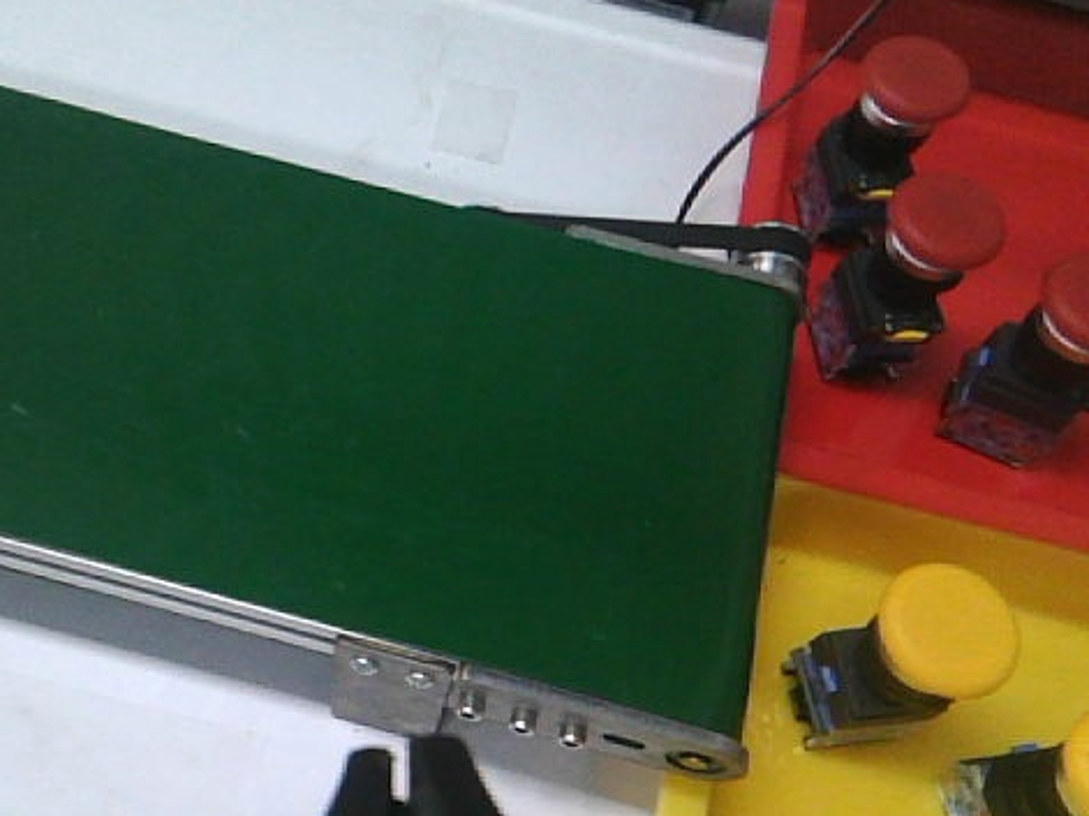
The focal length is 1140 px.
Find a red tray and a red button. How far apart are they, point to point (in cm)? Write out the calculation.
Red tray: pixel (1048, 130), depth ≈ 49.6 cm
Red button: pixel (916, 79), depth ≈ 39.6 cm
Offset across the image ≈ 10.4 cm
Depth offset = 49.6 - 39.6 = 10.0 cm
Total distance = √(offset across the image² + depth offset²) = √(10.4² + 10.0²) = 14.4 cm
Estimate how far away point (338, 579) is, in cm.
30.9
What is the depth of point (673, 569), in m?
0.318
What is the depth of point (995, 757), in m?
0.347
